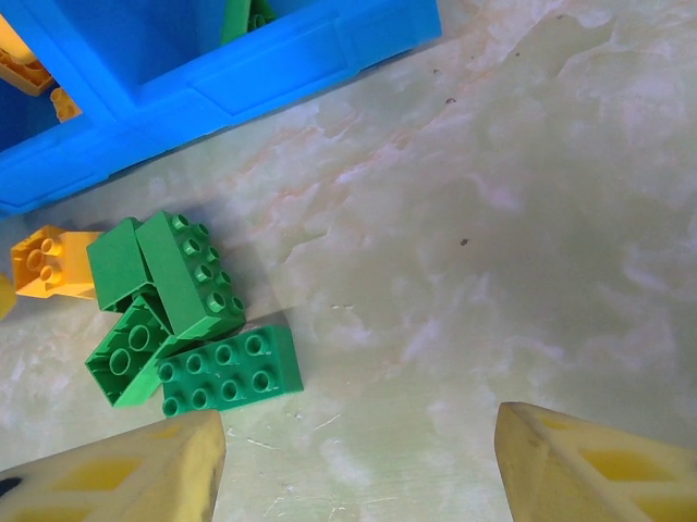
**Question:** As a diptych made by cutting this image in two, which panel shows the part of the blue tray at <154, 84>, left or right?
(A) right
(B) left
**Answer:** (B)

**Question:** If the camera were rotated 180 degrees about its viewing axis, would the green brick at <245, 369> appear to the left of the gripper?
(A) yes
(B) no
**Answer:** (B)

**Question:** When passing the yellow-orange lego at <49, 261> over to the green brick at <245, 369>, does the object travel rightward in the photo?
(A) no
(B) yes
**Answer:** (B)

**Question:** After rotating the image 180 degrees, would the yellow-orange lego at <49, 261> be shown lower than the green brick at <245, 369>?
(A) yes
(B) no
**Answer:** (A)

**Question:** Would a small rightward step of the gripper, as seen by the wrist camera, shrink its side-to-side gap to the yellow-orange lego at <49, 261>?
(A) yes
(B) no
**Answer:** (B)

